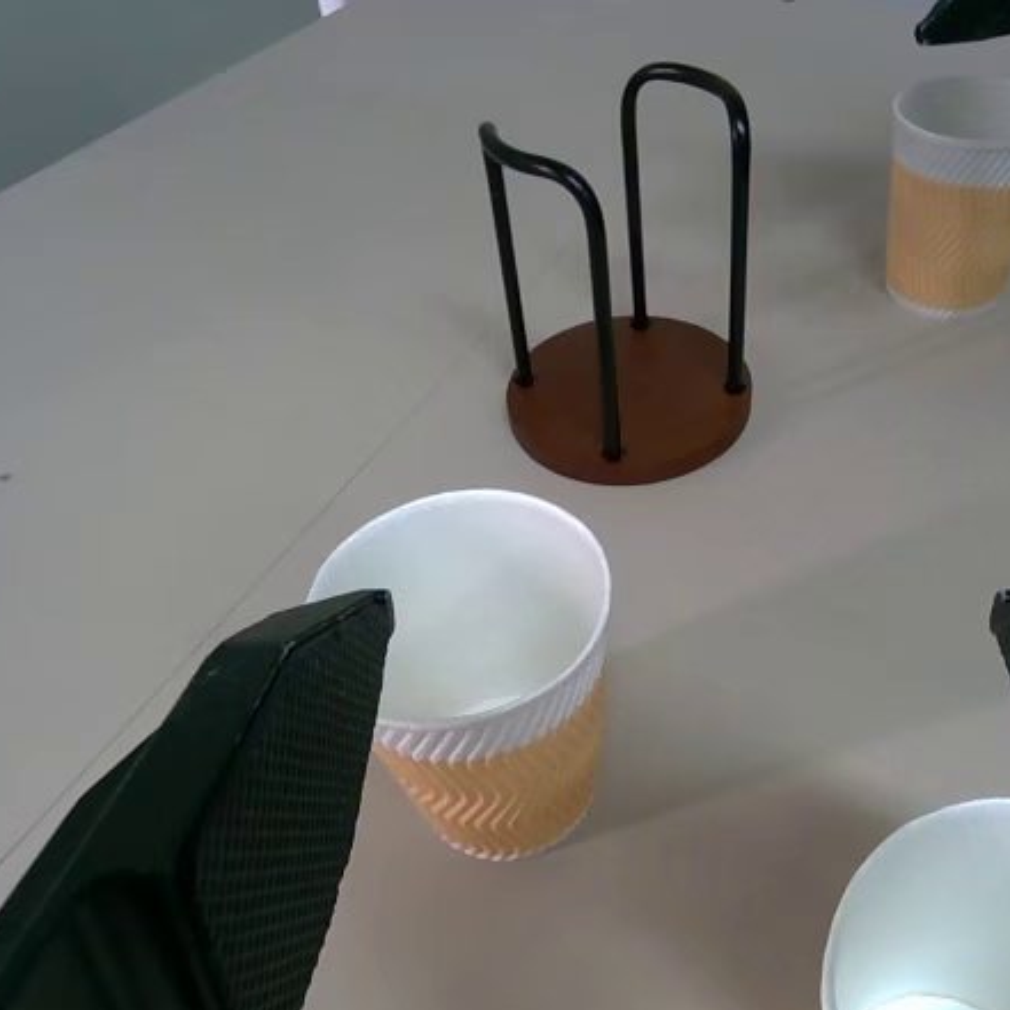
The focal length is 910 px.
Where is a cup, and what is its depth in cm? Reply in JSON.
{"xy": [488, 731], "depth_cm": 19.3}
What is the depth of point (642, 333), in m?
0.414
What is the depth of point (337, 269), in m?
0.488
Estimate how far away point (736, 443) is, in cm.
36.8
